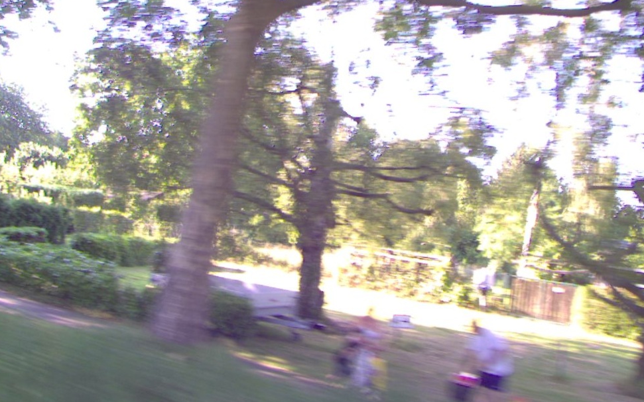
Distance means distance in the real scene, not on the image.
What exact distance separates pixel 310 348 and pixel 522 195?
850 centimetres

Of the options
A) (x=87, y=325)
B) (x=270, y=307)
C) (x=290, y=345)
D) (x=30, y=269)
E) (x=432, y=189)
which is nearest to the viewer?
(x=87, y=325)

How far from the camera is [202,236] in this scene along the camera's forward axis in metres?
7.09

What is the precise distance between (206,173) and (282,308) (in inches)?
342

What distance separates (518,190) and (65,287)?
38.8ft

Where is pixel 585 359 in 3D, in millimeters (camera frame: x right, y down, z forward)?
(6851, 3980, 17167)

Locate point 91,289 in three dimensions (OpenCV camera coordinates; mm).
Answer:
(-5320, 1977, 14857)

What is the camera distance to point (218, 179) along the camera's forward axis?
7175 mm

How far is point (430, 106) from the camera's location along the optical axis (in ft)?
48.1

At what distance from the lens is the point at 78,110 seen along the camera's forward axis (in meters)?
14.7

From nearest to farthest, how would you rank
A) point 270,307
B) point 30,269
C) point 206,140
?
point 206,140
point 270,307
point 30,269

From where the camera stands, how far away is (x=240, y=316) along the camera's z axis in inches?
524

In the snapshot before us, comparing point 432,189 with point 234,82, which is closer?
point 234,82

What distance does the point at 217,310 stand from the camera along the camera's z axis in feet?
43.3

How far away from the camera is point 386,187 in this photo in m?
17.5

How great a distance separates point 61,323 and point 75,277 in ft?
8.37

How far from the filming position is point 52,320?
12900 millimetres

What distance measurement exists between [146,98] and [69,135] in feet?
7.72

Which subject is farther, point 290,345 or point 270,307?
point 270,307

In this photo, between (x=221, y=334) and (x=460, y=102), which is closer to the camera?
(x=221, y=334)

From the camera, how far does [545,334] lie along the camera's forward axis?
21282mm

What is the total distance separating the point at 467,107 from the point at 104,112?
902 centimetres

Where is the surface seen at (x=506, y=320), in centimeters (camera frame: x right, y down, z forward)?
(676, 424, 2424)
